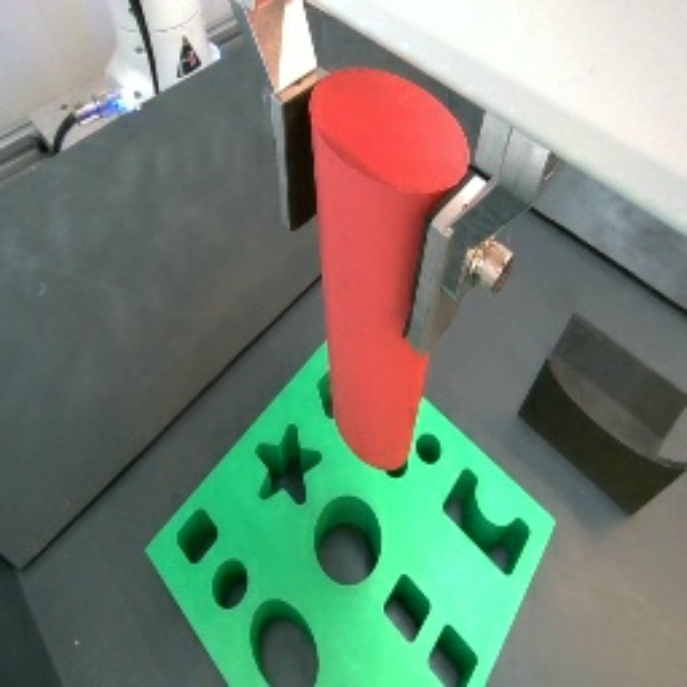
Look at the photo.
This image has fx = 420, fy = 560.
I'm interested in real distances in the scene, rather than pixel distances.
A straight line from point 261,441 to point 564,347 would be 31.2 centimetres long.
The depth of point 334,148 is 12.3 centimetres.
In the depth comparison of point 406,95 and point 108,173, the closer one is point 406,95.
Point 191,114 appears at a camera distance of 41.4 centimetres.
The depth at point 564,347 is 42.9 centimetres.
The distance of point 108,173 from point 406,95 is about 33.6 centimetres.
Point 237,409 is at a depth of 43.7 centimetres.
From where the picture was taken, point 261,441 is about 36.5 centimetres away.
